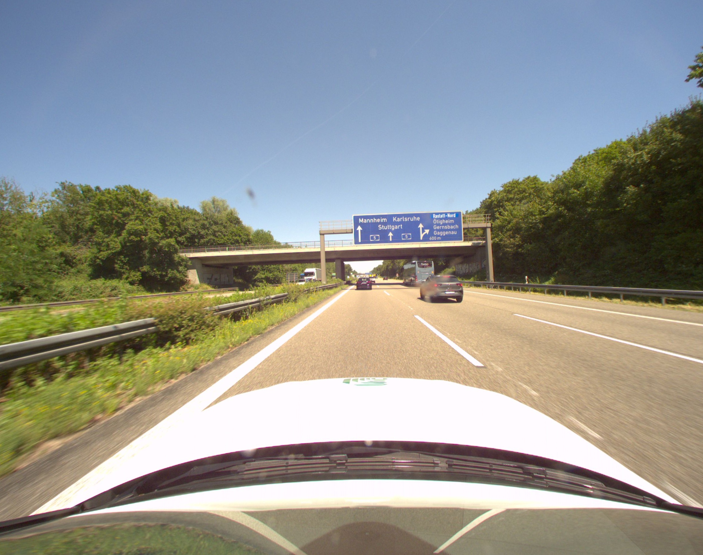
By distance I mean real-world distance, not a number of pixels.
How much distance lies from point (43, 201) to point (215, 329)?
60.6m

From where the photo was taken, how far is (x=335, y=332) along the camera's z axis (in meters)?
7.62

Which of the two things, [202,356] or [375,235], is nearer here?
[202,356]

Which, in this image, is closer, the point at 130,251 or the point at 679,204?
the point at 679,204

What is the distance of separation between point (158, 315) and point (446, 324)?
289 inches

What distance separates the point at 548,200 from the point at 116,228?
5485cm

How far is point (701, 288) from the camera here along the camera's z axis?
12396 mm

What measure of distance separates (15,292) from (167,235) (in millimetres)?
18977

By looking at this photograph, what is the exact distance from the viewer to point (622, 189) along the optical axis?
54.4ft

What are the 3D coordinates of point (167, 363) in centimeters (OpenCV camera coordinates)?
(-289, 135, 447)

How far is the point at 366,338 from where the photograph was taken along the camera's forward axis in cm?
673

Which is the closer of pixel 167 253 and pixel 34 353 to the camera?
pixel 34 353

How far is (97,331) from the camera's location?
4586 mm

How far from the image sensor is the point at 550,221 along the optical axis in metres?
25.2

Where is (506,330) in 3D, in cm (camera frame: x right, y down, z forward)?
(421, 141, 733)

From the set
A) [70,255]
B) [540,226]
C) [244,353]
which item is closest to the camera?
[244,353]

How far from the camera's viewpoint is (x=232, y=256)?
1908 inches

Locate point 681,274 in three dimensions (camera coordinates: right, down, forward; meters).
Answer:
(18.31, -0.16, 14.52)

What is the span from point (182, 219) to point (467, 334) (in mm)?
72662

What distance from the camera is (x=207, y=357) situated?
5.34 metres

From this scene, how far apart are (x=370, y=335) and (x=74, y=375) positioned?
536 cm

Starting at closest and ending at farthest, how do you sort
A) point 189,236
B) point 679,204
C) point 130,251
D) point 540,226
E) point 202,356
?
point 202,356
point 679,204
point 540,226
point 130,251
point 189,236

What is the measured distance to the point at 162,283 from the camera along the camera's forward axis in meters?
43.3
